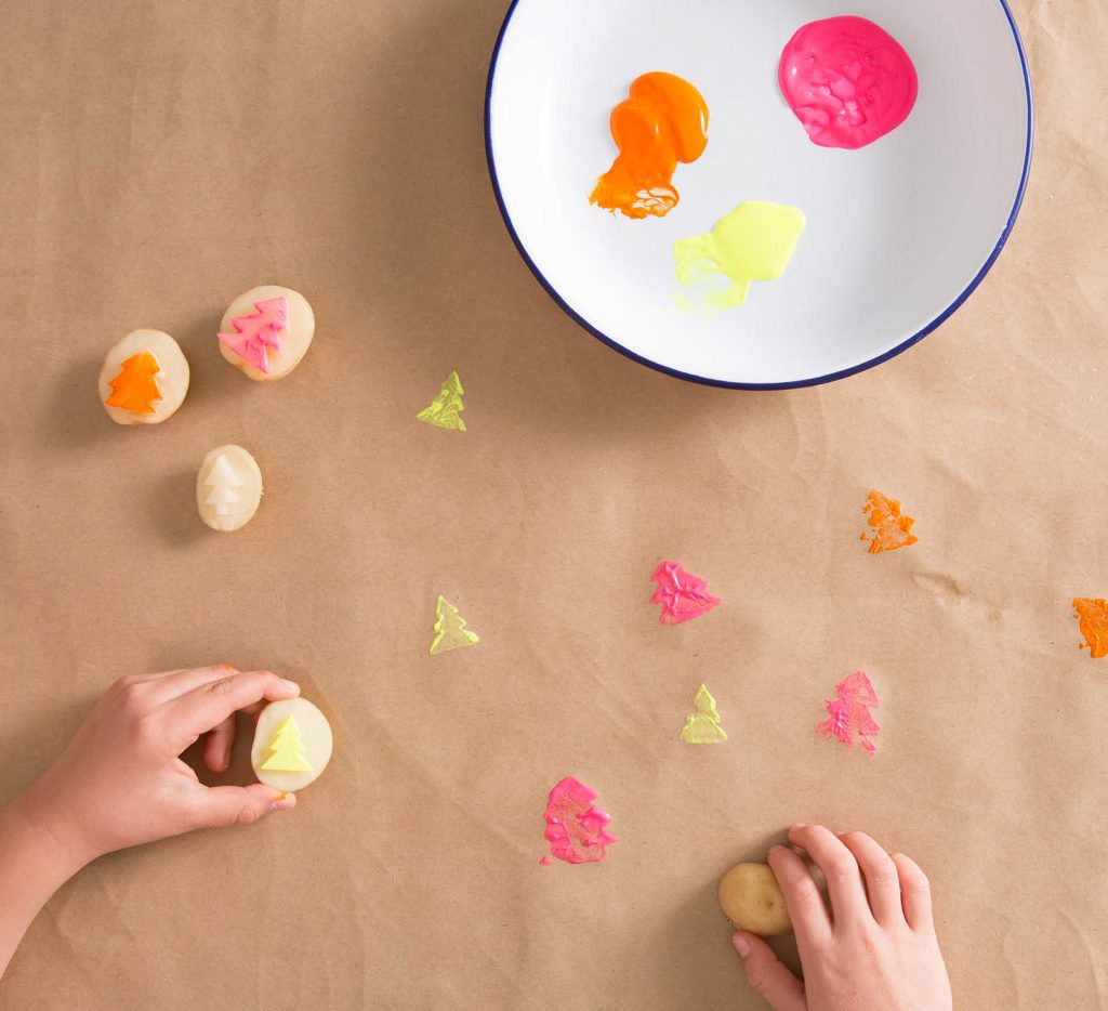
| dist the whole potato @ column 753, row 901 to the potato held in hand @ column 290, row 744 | 8.3 inches |
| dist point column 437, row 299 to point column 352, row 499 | 3.8 inches |
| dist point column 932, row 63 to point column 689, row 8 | 4.1 inches |
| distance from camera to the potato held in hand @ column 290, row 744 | 24.7 inches |
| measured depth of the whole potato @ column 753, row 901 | 24.9 inches |
